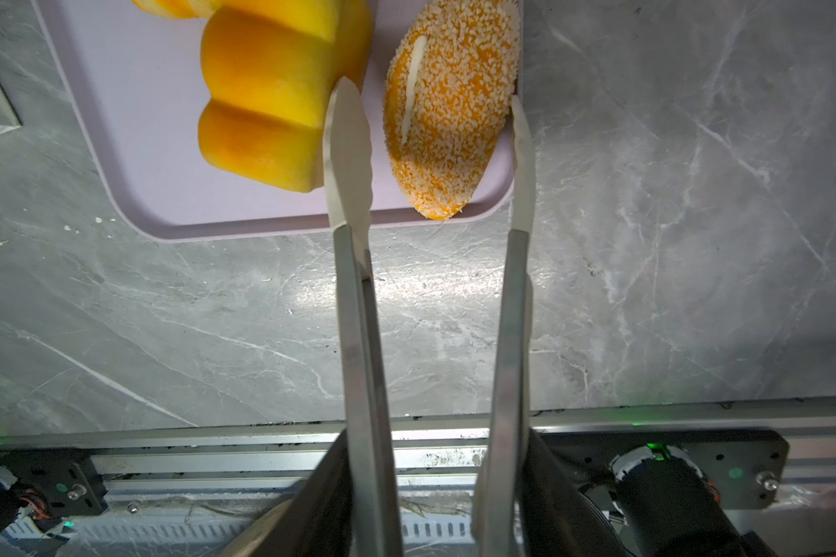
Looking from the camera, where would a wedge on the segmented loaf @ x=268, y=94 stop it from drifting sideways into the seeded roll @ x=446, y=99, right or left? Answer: Right.
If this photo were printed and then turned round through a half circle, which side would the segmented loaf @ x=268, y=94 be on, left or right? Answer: Right.
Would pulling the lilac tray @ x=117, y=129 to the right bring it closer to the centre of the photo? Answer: Yes.
